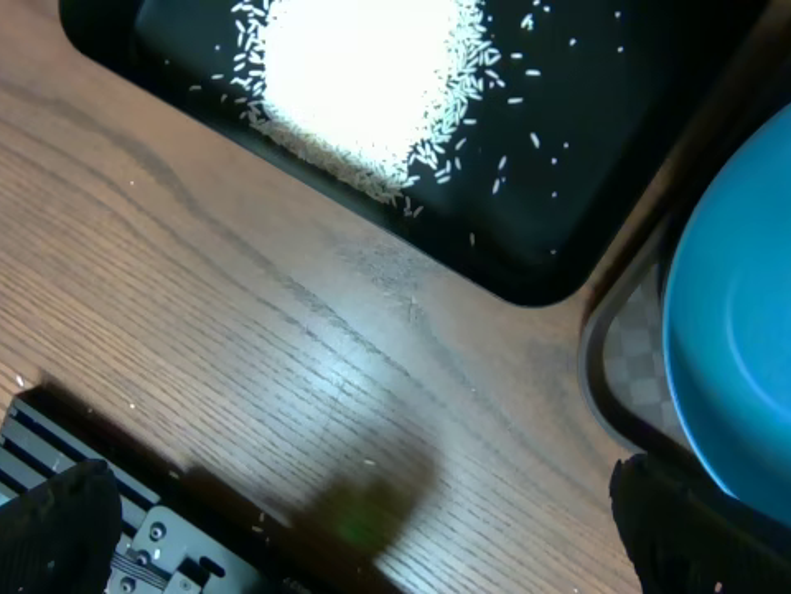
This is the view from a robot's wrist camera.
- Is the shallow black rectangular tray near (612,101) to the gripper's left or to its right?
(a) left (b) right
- b
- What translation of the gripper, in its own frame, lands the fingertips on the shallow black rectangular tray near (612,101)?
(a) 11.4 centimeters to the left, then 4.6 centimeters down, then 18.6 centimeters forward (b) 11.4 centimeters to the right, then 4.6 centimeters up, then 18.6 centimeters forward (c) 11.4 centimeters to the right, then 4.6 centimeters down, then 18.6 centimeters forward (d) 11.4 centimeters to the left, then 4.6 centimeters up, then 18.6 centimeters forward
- b
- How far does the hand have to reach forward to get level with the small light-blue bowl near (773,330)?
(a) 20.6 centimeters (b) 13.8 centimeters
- b
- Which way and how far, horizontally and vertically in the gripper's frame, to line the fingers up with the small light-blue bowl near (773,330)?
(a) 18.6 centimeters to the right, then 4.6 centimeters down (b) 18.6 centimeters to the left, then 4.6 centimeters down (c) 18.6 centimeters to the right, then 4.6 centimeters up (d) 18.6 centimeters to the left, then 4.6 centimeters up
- a
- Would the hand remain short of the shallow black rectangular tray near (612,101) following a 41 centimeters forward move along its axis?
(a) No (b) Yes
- a
